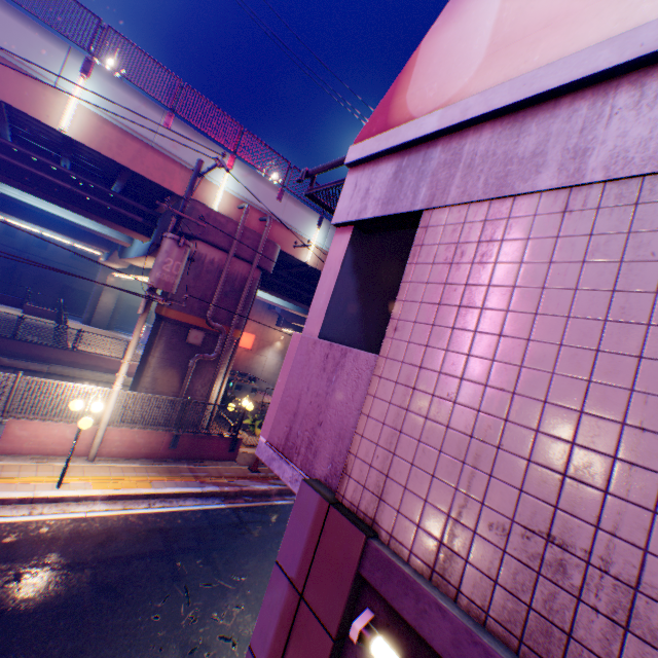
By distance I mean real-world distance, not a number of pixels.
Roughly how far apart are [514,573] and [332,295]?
2.24m

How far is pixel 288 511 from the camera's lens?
11.2 meters

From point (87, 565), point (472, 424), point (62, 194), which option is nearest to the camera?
point (472, 424)

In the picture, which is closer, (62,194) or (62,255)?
(62,194)

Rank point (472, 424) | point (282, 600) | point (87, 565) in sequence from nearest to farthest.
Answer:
point (472, 424) → point (282, 600) → point (87, 565)

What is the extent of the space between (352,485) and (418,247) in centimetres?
169

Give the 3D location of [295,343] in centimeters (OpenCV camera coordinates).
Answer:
(-32, 14, 318)

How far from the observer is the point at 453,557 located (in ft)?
5.29

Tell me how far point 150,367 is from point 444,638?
512 inches

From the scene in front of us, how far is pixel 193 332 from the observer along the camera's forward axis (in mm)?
12859

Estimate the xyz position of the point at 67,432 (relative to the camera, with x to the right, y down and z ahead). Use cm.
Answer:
(-772, 305, 970)

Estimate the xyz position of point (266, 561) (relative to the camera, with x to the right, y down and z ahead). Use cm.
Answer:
(-159, 594, 840)

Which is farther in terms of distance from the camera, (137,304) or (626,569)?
(137,304)

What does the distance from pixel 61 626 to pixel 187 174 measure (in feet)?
43.0

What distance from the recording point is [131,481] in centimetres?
959

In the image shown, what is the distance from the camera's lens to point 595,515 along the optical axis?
1.29m

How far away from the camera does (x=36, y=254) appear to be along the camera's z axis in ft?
137

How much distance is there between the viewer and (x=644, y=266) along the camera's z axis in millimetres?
1401

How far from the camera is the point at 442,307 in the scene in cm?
206

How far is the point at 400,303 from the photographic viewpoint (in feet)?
7.58

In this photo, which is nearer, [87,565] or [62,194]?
[87,565]

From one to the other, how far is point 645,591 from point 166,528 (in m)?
9.90

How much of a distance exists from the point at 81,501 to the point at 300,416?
897 centimetres
